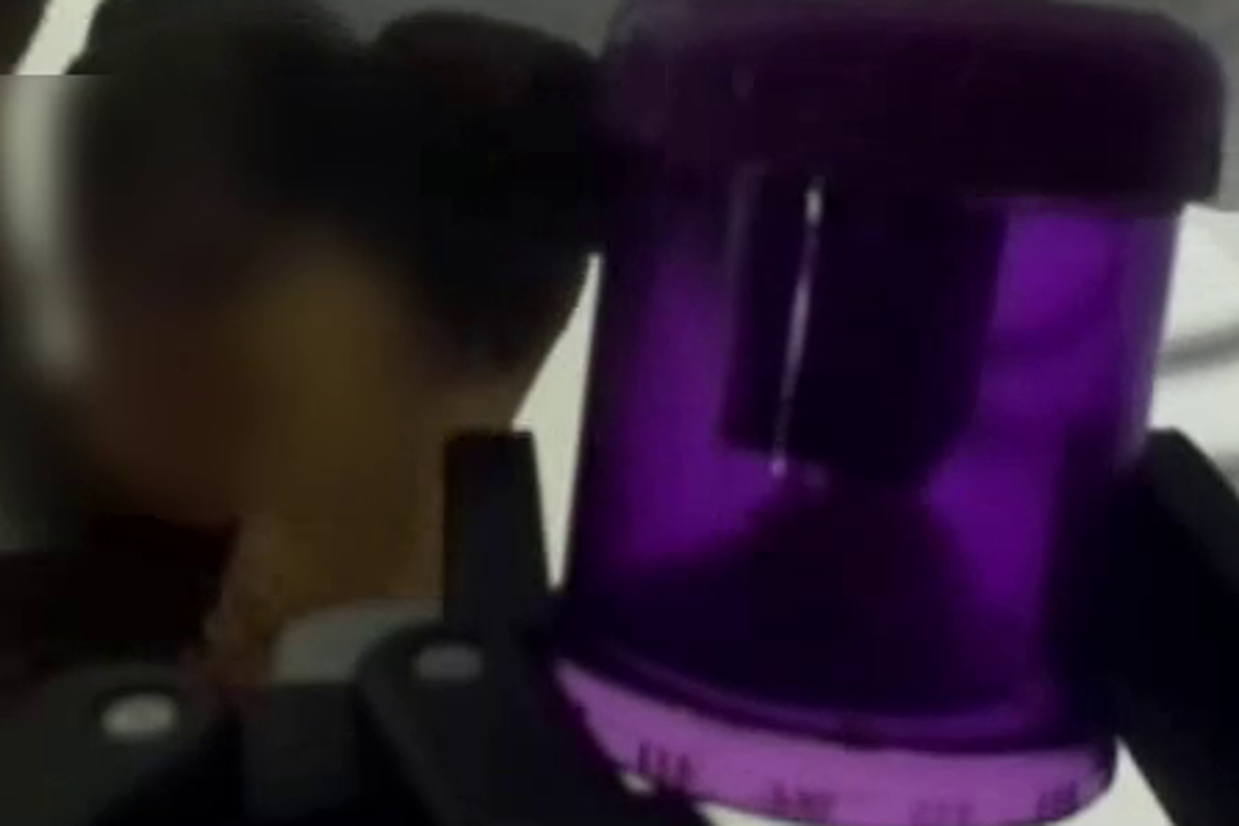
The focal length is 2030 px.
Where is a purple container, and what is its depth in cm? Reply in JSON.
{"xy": [918, 156], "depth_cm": 13.6}
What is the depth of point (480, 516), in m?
0.149
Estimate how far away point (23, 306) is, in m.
0.232
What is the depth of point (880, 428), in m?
0.140
